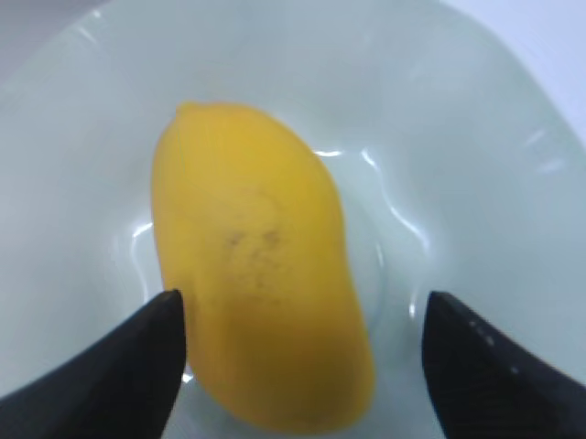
- To point the jaws dead-on at the mango located at (x=249, y=221), how much should they move horizontally and vertically in the gripper's frame?
- 16 millimetres to the left, 17 millimetres up.
- Would the mango located at (x=249, y=221) remain out ahead of the end effector after it moves 10 millimetres forward? Answer yes or no.
- Yes.
